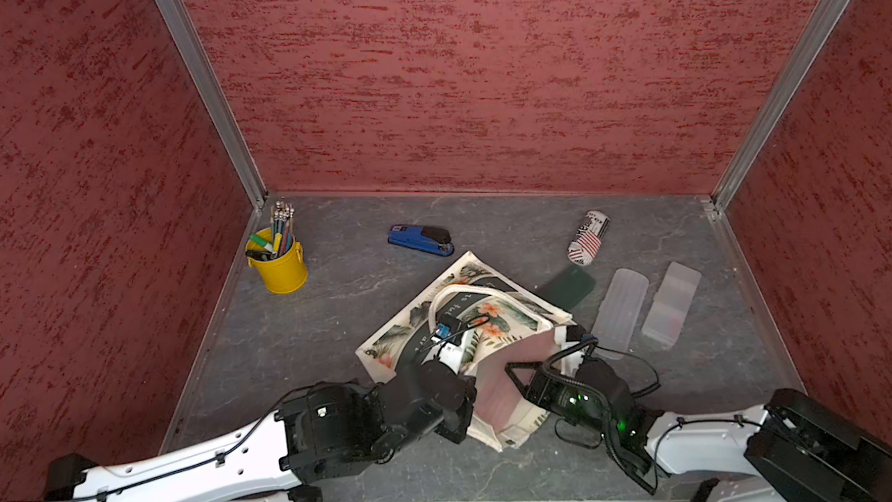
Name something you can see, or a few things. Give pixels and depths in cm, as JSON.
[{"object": "yellow pen cup", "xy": [273, 249], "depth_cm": 98.9}, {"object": "blue black stapler", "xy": [431, 239], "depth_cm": 110.1}, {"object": "flag pattern can", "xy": [583, 249], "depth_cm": 108.8}]
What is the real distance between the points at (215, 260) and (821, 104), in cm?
128.6
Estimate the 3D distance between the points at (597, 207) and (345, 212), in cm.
62.8
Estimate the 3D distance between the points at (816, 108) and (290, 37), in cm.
103.3
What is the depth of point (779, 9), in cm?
90.1
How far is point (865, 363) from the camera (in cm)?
82.3
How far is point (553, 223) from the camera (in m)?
1.179
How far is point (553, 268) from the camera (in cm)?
109.8
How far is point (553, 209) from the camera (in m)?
1.213
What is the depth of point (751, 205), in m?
1.153
